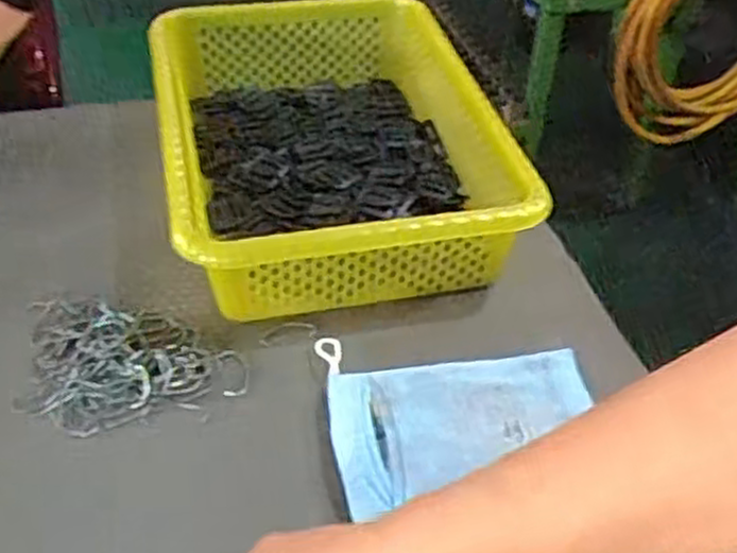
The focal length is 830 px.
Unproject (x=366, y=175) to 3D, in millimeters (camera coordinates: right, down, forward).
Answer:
(-1, -84, 695)

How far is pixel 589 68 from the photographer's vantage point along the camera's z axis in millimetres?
1496

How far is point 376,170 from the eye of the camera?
2.299 ft

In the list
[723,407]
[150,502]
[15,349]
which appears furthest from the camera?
[15,349]

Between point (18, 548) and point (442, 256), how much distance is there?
1.038 ft

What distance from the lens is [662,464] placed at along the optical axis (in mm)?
292

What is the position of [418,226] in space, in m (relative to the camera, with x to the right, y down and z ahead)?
(0.033, -0.033, 0.546)

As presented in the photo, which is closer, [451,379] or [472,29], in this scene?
[451,379]

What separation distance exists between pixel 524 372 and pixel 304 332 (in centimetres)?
15.8

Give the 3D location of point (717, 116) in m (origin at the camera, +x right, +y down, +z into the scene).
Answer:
(0.656, -0.301, 1.538)

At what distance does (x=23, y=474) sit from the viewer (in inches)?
19.70

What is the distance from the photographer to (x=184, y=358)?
0.56m

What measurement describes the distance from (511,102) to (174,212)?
3.616ft

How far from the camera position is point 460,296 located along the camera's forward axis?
621 millimetres

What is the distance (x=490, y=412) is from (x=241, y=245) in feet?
0.60

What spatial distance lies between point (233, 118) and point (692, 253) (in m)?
1.35

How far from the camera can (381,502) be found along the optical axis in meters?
0.46

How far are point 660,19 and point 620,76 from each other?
11.8 centimetres

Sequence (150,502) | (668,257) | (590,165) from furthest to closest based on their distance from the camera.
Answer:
(668,257) → (590,165) → (150,502)

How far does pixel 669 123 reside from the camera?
153.7 cm

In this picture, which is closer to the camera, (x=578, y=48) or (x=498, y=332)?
(x=498, y=332)

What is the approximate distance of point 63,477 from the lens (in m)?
0.50

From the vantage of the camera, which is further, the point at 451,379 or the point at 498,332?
the point at 498,332
